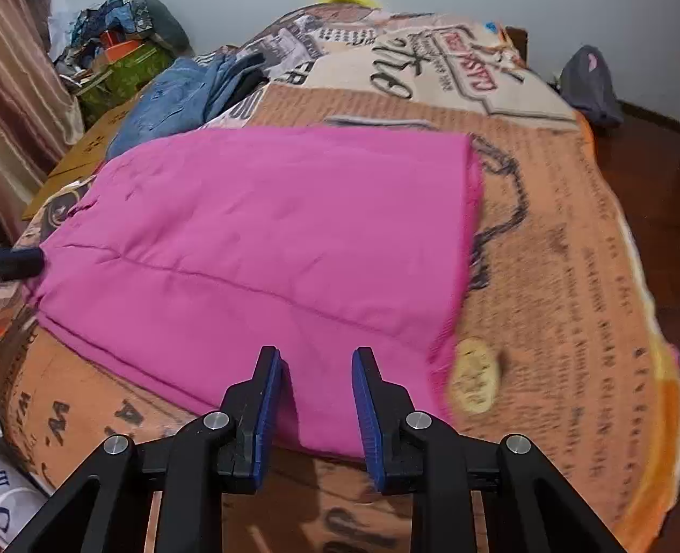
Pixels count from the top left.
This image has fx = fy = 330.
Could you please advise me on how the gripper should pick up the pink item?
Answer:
Pinch a folded edge of the pink fabric gently between the jaws and lift slowly so it doesn't unfold.
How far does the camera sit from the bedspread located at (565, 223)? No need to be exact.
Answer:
237 millimeters
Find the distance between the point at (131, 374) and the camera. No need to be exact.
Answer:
125 millimeters
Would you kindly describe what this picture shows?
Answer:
A black two-jawed gripper is in front of a folded pink cloth on a bed with a newspaper-style printed cover, with a crumpled denim garment and a pile of other items behind it.
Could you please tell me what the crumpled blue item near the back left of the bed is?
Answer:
A denim garment
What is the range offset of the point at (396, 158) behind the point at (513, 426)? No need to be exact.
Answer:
92 millimeters
